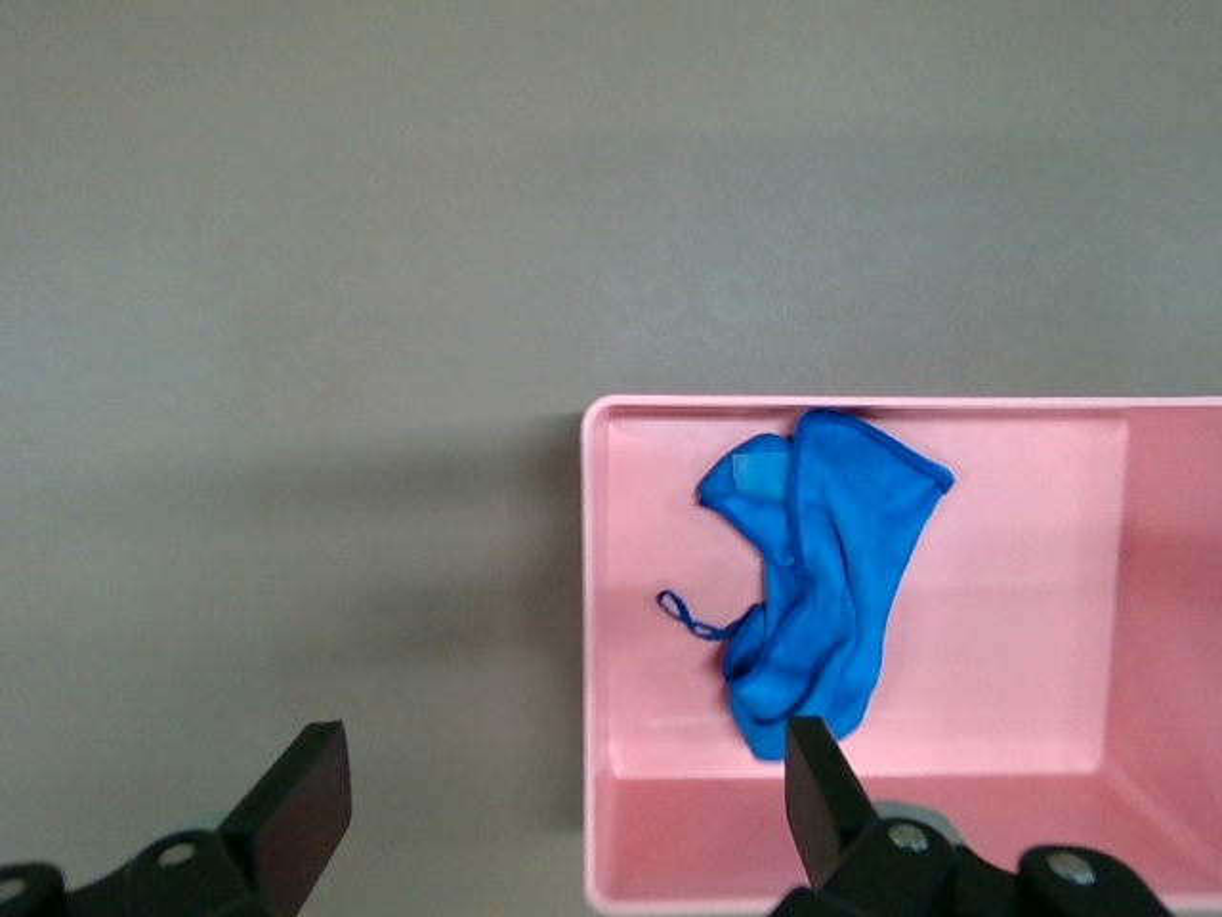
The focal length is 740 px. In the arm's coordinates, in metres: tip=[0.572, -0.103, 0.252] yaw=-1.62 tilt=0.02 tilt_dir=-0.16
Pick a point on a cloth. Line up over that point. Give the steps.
Cloth: at (833, 501)
Spot straight below the gripper: (587, 558)
Gap right in the image ≈ 0.129 m
Gap up in the image ≈ 0.014 m
Image right, in the arm's axes = (cos(yaw), sin(yaw)) = (cos(-1.62), sin(-1.62)) = (-0.049, -0.999)
Image up, in the arm's axes = (-sin(yaw), cos(yaw)) = (0.999, -0.049)
Move = gap right × image right + gap up × image up = 0.129 × (-0.049, -0.999) + 0.014 × (0.999, -0.049) = (0.008, -0.130) m
Goal = tip + move = (0.572, -0.103) + (0.008, -0.130) = (0.580, -0.233) m
Distance to move = √(0.008² + (-0.130)²) = 0.130 m
Lined up already (within 0.02 m)? 0.130 ≥ 0.02, so no
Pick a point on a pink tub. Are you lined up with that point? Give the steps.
Pink tub: at (1045, 707)
Spot straight below the gripper: (587, 558)
Gap right in the image ≈ 0.270 m
Gap up in the image ≈ -0.117 m
Image right, in the arm's axes = (cos(yaw), sin(yaw)) = (cos(-1.62), sin(-1.62)) = (-0.049, -0.999)
Image up, in the arm's axes = (-sin(yaw), cos(yaw)) = (0.999, -0.049)
Move = gap right × image right + gap up × image up = 0.270 × (-0.049, -0.999) + (-0.117) × (0.999, -0.049) = (-0.130, -0.264) m
Goal = tip + move = (0.572, -0.103) + (-0.130, -0.264) = (0.442, -0.367) m
Distance to move = √((-0.130)² + (-0.264)²) = 0.294 m
Lined up (within 0.02 m)? 0.294 ≥ 0.02, so no
